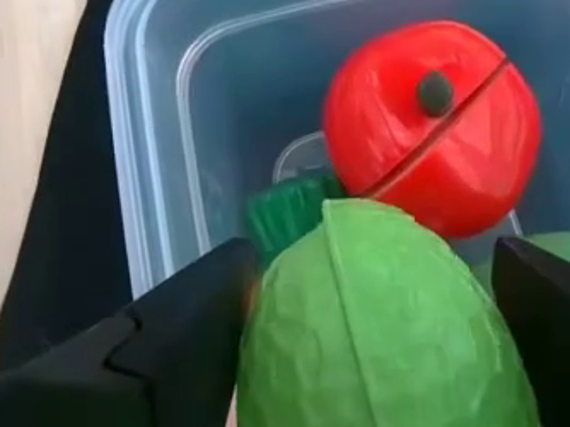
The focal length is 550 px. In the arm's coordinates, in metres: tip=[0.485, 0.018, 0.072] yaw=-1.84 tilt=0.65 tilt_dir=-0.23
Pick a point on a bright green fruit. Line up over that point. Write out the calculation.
Bright green fruit: pixel (384, 383)
Spot straight below the gripper: (382, 258)
Gap right in the image ~ -0.002 m
Gap up in the image ~ -0.020 m
Image right, in the arm's axes = (cos(yaw), sin(yaw)) = (cos(-1.84), sin(-1.84)) = (-0.266, -0.964)
Image up, in the arm's axes = (-sin(yaw), cos(yaw)) = (0.964, -0.266)
Move = gap right * image right + gap up * image up = -0.002 * (-0.266, -0.964) + (-0.020) * (0.964, -0.266) = (-0.019, 0.007) m
Goal = tip + move = (0.485, 0.018) + (-0.019, 0.007) = (0.466, 0.025) m
Length of the move = sqrt((-0.019)**2 + 0.007**2) = 0.02025 m
Lined up before moving (within 0.02 m)? 0.02025 >= 0.02, so no
